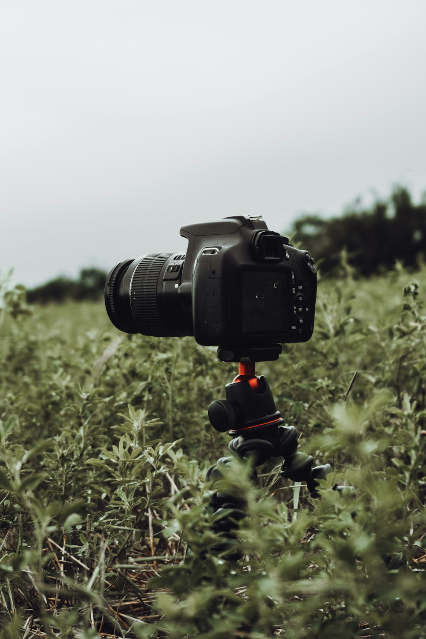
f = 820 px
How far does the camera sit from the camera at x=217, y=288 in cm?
Around 61.5 cm.
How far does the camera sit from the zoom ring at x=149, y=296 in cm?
Around 68.9 cm.
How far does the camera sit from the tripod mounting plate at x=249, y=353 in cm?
Around 64.5 cm.
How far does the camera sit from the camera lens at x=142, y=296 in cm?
Around 69.4 cm.
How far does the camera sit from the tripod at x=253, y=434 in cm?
Around 64.7 cm.
